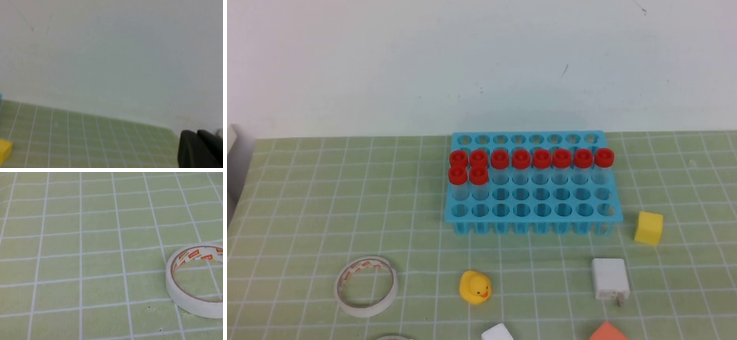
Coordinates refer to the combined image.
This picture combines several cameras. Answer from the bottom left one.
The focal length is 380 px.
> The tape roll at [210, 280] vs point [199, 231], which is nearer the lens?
The tape roll at [210, 280], I think.
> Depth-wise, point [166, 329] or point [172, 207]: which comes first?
Looks like point [166, 329].
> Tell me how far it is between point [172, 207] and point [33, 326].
Roughly 0.266m in a straight line.
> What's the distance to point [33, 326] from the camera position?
Estimated at 0.400m.
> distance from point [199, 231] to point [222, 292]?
They're about 0.111m apart.
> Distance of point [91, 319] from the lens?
About 0.402m from the camera.
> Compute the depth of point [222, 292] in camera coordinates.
Maybe 0.420m.
